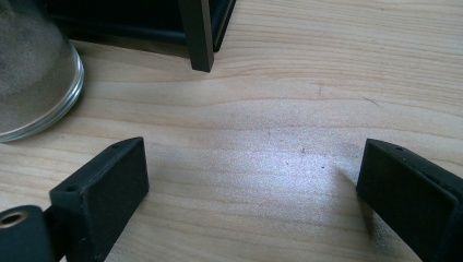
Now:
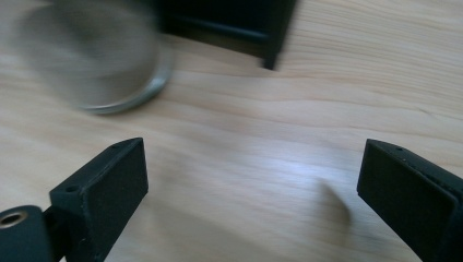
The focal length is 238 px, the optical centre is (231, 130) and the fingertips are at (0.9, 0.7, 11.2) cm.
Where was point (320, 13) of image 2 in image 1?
[257, 4]
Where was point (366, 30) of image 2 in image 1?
[307, 17]
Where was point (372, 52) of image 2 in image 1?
[314, 41]
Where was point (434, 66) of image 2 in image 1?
[378, 49]
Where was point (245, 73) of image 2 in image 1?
[173, 78]
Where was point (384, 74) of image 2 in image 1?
[327, 64]
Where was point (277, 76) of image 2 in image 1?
[211, 78]
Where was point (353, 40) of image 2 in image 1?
[293, 30]
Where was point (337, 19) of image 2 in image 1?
[276, 8]
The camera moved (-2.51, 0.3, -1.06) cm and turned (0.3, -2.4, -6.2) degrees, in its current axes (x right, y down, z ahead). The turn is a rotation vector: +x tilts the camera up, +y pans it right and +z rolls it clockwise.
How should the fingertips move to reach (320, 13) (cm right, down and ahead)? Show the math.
Same point in image 1: (257, 4)
Lens distortion: small
With the camera's turn undone = (257, 4) rotated by (-0.3, 2.4, 6.2) degrees = (281, 9)
Disparity in x = 281 - 320 = -39 px
Pixels from centre = 281 - 231 = 50 px
Depth = (focal length * move right - pixels from centre * move ahead) / disparity = (238 * (-2.51) - 50 * (-1.06)) / (-39) = (-597.38 - (-53)) / (-39) = -544.38 / (-39) = 14.0 cm
Right of the camera = (x - centre x) * depth / focal length = (320 - 231) * 14.0 / 238 = 5.2 cm
Down from the camera = (y - centre y) * depth / focal length = (13 - 130) * 14.0 / 238 = -6.9 cm
Offset = (right, down, depth) - fingertips = (5.2, -6.9, 14.0) - (0.9, 0.7, 11.2) = (4.3, -7.6, 2.8) cm
Between the fingers? no
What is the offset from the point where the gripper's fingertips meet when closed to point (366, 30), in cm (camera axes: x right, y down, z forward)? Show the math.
Same point in image 1: (307, 17)
Lens distortion: small
With the camera's turn undone = (307, 17) rotated by (-0.3, 2.4, 6.2) degrees = (330, 26)
Disparity in x = 330 - 366 = -36 px
Pixels from centre = 330 - 231 = 99 px
Depth = (focal length * move right - pixels from centre * move ahead) / disparity = (238 * (-2.51) - 99 * (-1.06)) / (-36) = (-597.38 - (-104.94)) / (-36) = -492.44 / (-36) = 13.7 cm
Right of the camera: about 7.9 cm
Down from the camera: about -5.9 cm
Offset = (right, down, depth) - fingertips = (7.9, -5.9, 13.7) - (0.9, 0.7, 11.2) = (7.0, -6.6, 2.5) cm
Between the fingers? no
